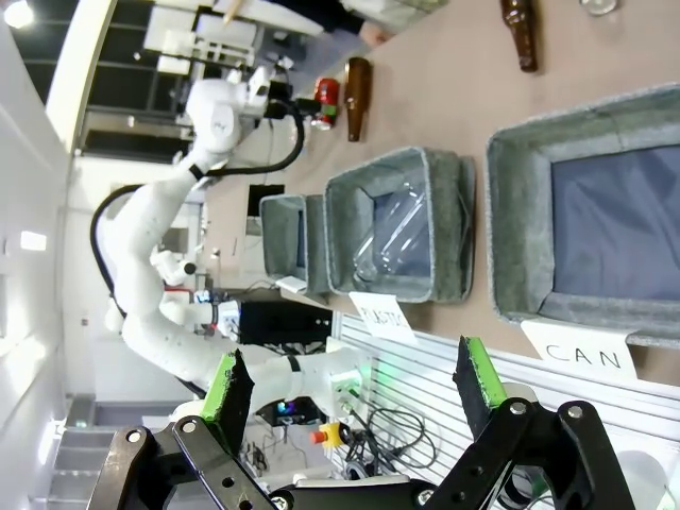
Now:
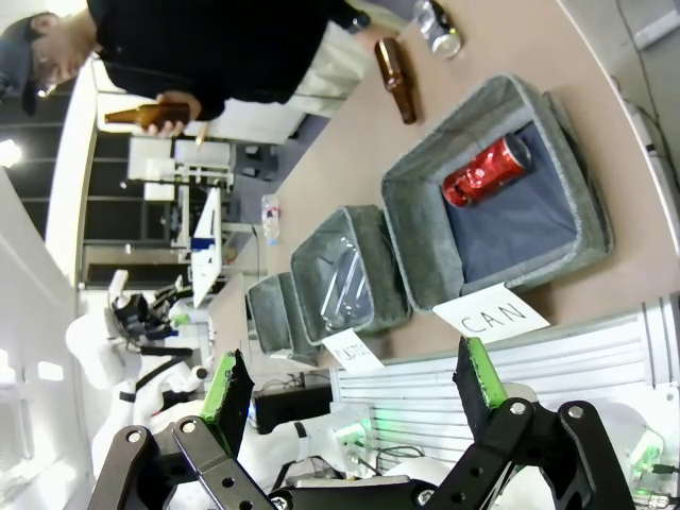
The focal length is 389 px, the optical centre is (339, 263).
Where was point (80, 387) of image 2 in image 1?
[61, 256]
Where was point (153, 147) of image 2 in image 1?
[175, 18]
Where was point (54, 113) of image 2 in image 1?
out of view
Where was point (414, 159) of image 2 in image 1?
[541, 127]
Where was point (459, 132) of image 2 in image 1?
[605, 116]
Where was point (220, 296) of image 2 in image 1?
[221, 185]
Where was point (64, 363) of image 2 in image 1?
[48, 232]
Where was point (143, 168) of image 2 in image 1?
[161, 38]
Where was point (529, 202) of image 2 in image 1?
[661, 233]
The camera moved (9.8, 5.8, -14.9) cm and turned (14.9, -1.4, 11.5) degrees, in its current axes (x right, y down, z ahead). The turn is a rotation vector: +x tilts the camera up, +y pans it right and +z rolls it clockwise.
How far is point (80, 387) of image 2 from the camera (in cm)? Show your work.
Same point in image 1: (61, 256)
Lens distortion: too large to triangulate
Estimated depth ≈ 467.2 cm
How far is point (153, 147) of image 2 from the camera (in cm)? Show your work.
Same point in image 1: (175, 18)
Lens distortion: too large to triangulate
Estimated depth ≈ 420.4 cm
